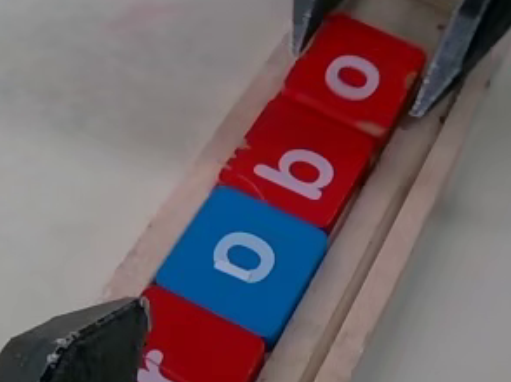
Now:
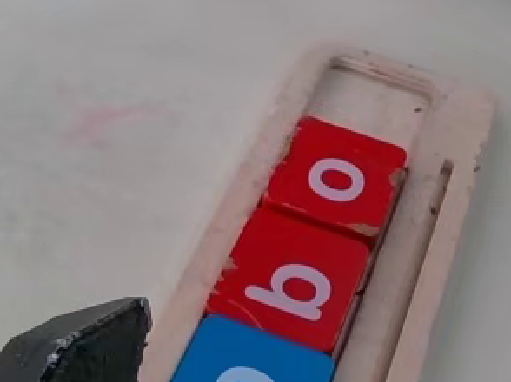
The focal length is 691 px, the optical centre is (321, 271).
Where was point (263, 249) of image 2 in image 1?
[275, 134]
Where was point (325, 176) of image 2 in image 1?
[343, 72]
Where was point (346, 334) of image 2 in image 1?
[344, 215]
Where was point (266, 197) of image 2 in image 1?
[284, 87]
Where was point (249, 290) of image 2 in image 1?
[258, 168]
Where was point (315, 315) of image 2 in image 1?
[316, 195]
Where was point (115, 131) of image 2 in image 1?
[153, 22]
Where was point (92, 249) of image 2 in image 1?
[122, 123]
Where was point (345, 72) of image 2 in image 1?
out of view
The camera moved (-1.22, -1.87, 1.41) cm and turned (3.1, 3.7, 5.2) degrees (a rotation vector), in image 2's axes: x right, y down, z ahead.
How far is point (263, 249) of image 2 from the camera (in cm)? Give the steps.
Match in image 1: (275, 134)
Lens distortion: small
Without the rotation = (275, 134) rotated by (-3.1, -3.7, -5.2) degrees = (220, 178)
Shift in y = 178 - 249 = -71 px
Pixels from centre = 178 - 271 = -93 px
Depth = (focal length * move down - pixels from centre * move ahead) / shift = (691 * (-1.87) - (-93) * 1.41) / (-71) = (-1292.17 - (-131.13)) / (-71) = -1161.04 / (-71) = 16.4 cm
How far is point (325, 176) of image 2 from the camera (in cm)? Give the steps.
Match in image 1: (343, 72)
Lens distortion: small
Without the rotation = (343, 72) rotated by (-3.1, -3.7, -5.2) degrees = (282, 113)
Shift in y = 113 - 176 = -63 px
Pixels from centre = 113 - 271 = -158 px
Depth = (focal length * move down - pixels from centre * move ahead) / shift = (691 * (-1.87) - (-158) * 1.41) / (-63) = (-1292.17 - (-222.78)) / (-63) = -1069.39 / (-63) = 17.0 cm
